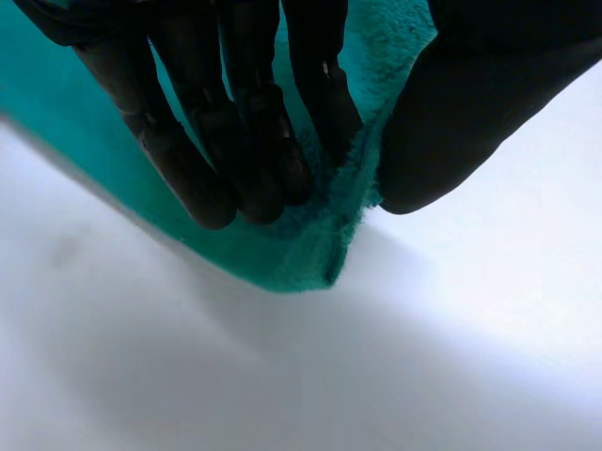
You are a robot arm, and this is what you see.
How far from the camera would you say pixel [562, 409] is?
=> Approximately 17.3 centimeters
How far from the camera would you say pixel [172, 405] is?
=> Approximately 18.4 centimeters
How far from the camera would you say pixel [16, 244] is?
=> Approximately 21.2 centimeters
How far from the camera would you say pixel [107, 202] is?
=> Approximately 21.7 centimeters
How far from the camera would you say pixel [573, 351] is?
=> Approximately 18.0 centimeters
How far from the camera would you say pixel [87, 178] is?
=> Approximately 22.1 centimeters
